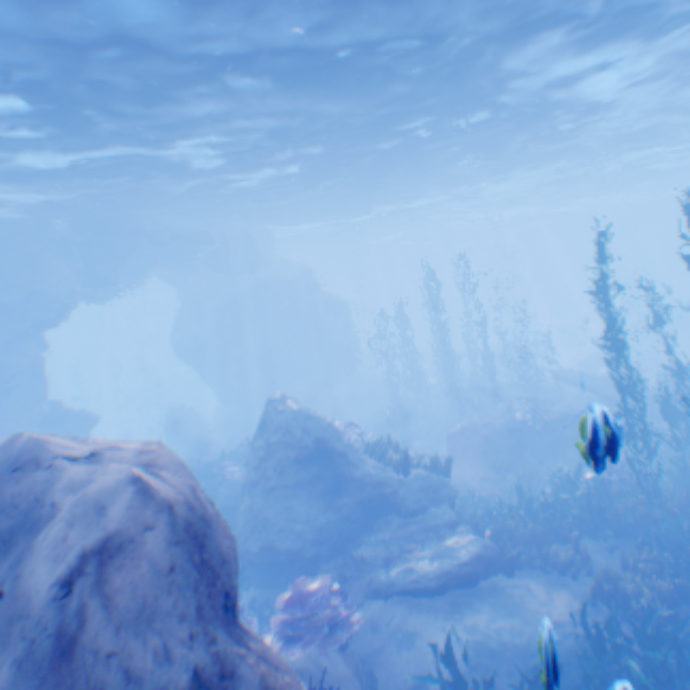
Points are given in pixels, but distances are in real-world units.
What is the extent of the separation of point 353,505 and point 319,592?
427cm

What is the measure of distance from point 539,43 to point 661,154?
88.8 ft

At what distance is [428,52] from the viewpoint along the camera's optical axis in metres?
16.8

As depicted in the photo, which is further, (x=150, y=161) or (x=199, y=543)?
(x=150, y=161)

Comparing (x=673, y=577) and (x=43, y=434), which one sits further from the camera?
(x=673, y=577)

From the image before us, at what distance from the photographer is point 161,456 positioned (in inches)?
263

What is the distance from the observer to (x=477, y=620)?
12.5 m

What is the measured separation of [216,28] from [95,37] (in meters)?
2.42

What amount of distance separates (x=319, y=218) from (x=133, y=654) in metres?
38.6

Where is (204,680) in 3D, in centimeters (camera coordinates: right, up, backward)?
(-94, -222, -522)

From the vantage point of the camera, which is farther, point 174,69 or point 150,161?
point 150,161

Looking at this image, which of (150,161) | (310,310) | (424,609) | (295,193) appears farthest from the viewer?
(310,310)

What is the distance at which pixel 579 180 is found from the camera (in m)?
45.1

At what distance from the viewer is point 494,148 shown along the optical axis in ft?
98.8

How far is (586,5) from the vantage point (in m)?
15.3

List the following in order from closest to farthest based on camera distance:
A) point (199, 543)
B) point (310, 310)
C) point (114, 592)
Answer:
point (114, 592)
point (199, 543)
point (310, 310)

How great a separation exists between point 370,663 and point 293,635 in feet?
6.67

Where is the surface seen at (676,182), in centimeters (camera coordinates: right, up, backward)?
(2904, 1429, -5657)

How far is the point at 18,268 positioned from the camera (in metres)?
28.5

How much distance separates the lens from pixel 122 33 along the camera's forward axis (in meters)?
13.3

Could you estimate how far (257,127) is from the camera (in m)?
21.0

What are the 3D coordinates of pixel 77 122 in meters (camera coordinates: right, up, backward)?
(-7.16, 6.07, -18.11)

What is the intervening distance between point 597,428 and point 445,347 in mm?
27128
